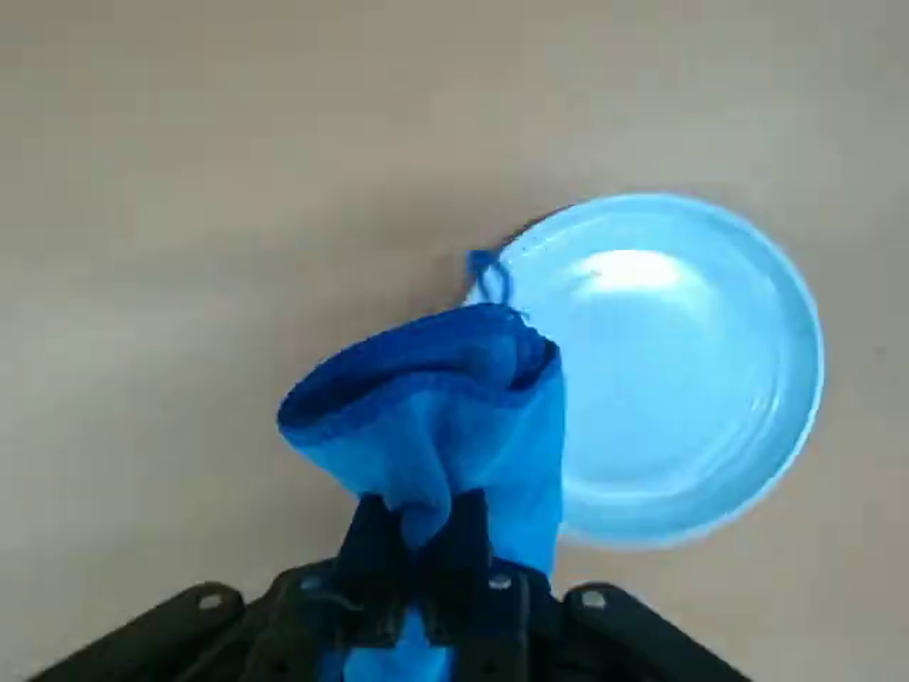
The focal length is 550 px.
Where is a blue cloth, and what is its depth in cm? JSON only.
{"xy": [441, 408], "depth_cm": 13.1}
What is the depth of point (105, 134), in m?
0.32
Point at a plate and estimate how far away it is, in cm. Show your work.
Location: (679, 316)
Opposite edges: (636, 195), (716, 527)
Size in pixels = √((716 − 636)² + (527 − 195)²) = 342 px
Actual size ≈ 18.9 cm
Depth = focal length × actual size / size in pixels = 550 × 18.9 / 342 = 30.4 cm
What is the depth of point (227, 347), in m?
0.34
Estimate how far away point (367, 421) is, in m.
0.13
